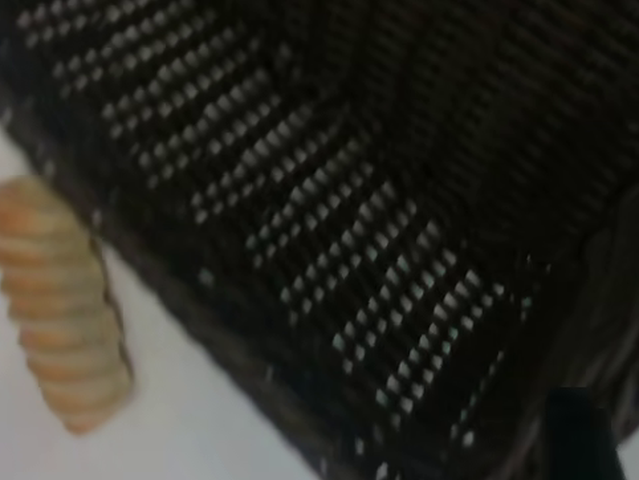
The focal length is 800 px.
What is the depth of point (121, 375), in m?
0.47
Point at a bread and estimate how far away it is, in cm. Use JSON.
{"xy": [56, 305], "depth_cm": 44.1}
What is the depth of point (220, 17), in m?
0.31
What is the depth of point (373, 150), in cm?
29.5
